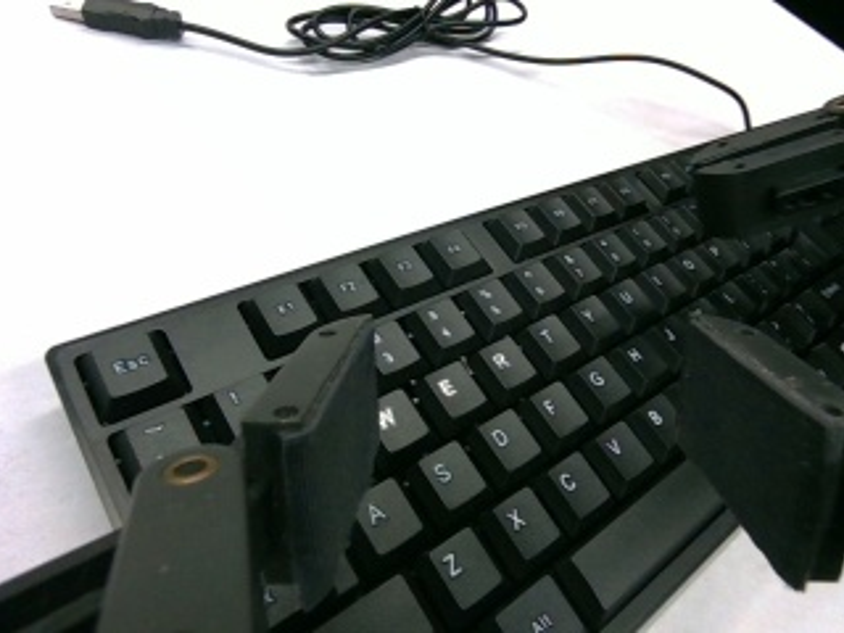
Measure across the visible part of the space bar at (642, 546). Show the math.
True size ≈ 1.6 cm
Endpoints: (618, 518), (660, 566)
Apparent size = √((660 − 618)² + (566 − 518)²) = 64 px
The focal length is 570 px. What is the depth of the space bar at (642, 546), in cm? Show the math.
Distance = focal length × true size / apparent size = 570 × 1.6 / 64 = 14.2 cm
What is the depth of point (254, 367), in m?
0.143
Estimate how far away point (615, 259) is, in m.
0.203
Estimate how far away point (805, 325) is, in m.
0.217
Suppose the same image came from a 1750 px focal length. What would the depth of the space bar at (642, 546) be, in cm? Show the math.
Distance = focal length × true size / apparent size = 1750 × 1.6 / 64 = 43.8 cm
